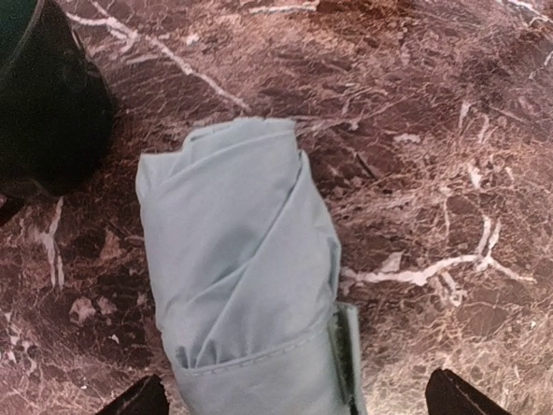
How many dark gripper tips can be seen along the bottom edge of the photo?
Two
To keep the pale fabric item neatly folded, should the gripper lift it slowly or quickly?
Slowly
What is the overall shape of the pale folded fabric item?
Roughly rectangular
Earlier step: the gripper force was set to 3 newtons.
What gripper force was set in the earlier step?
3 newtons
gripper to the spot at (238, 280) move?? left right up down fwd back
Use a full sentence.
Getting the fingertips onto the spot at (238, 280) requires moving 1.6 cm to the left, 4.2 cm up and 0.4 cm forward.
